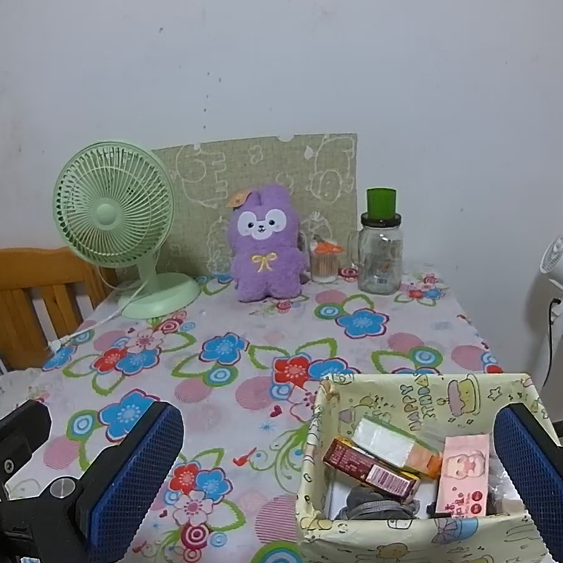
What's the minimum gripper opening that fits around the purple plush?
12.5 centimeters
Who's farther from the camera here, the purple plush or the fabric box?
the purple plush
